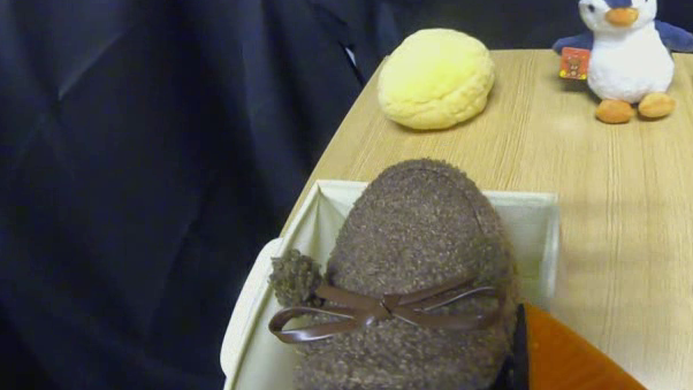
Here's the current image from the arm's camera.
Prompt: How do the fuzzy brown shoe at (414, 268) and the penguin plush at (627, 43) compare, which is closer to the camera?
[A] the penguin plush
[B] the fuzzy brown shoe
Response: B

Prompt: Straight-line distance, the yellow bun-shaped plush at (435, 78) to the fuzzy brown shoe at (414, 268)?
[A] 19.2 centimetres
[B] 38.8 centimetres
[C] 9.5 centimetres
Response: B

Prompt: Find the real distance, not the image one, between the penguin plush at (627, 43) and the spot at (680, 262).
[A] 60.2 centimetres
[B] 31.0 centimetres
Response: B

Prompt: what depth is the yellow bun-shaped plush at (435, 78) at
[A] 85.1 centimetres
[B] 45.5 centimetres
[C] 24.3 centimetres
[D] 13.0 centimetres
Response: B

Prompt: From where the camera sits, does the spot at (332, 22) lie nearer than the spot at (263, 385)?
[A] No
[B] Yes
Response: A

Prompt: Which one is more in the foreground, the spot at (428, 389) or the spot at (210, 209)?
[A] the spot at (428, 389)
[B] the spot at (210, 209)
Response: A

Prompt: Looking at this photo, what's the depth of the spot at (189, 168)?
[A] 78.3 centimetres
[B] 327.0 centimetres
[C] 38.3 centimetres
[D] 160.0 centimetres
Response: A

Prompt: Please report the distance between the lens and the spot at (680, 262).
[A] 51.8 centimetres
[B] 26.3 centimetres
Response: B

